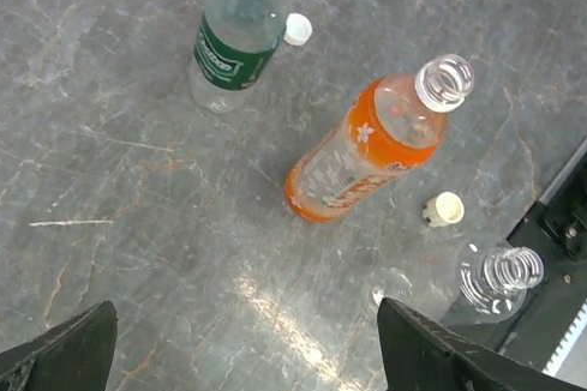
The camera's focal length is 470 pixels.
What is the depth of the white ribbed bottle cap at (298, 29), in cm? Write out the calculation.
Actual span ≈ 3.4 cm
Edges: (296, 46), (300, 15)
Apparent span = √((300 − 296)² + (46 − 15)²) = 31 px
Distance = focal length × actual span ÷ apparent span = 470 × 3.4 ÷ 31 = 51.5 cm
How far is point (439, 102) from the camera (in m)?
0.276
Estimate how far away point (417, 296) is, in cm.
47.7
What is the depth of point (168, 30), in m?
0.472
